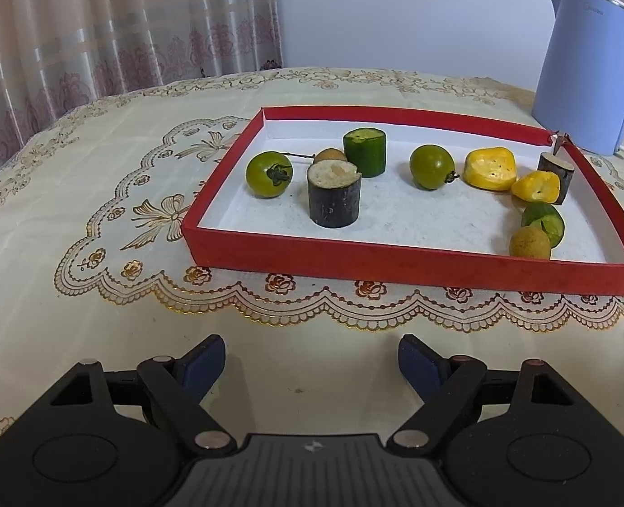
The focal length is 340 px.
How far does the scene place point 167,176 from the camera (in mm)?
293

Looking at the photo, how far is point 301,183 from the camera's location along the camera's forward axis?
26.3 cm

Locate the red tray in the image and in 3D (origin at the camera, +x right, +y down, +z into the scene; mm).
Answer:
(406, 264), at (50, 5, 173)

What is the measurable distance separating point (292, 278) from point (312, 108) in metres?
0.189

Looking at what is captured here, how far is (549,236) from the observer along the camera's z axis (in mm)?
180

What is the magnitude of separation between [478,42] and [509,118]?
72.7cm

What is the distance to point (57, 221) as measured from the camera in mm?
259

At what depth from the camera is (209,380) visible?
0.376ft

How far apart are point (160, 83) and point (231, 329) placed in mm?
932

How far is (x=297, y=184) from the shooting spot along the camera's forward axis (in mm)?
262

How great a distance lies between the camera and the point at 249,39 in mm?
1064

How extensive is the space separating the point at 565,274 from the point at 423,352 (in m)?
0.120

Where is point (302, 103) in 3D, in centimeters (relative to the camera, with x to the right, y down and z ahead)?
(-1.3, -19.1, 40.1)

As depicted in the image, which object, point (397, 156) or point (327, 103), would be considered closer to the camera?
point (397, 156)

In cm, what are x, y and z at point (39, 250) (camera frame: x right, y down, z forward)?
(-24.6, -0.4, 23.1)

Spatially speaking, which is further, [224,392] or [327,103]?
[327,103]

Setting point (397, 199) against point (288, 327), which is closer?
point (288, 327)

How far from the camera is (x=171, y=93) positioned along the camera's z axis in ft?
1.622
